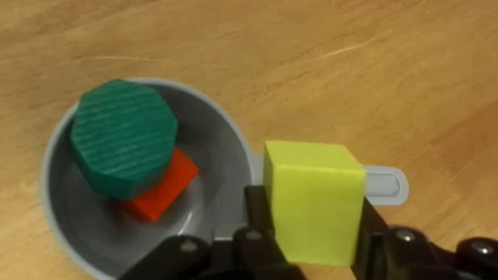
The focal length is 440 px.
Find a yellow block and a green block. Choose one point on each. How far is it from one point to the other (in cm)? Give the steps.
Yellow block: pixel (316, 211), depth: about 14.6 cm
Green block: pixel (123, 133), depth: about 16.2 cm
Gap across the image: about 7.2 cm
Depth gap = 16.2 - 14.6 = 1.6 cm
Straight-line distance = sqrt(gap across the image^2 + depth gap^2) = sqrt(7.2^2 + 1.6^2) = 7.4 cm
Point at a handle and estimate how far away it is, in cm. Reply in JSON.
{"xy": [385, 185], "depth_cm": 21.6}
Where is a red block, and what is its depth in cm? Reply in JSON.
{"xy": [168, 185], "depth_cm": 20.0}
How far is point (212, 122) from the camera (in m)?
0.203
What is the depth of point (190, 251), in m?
0.117
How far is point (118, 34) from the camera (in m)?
0.244
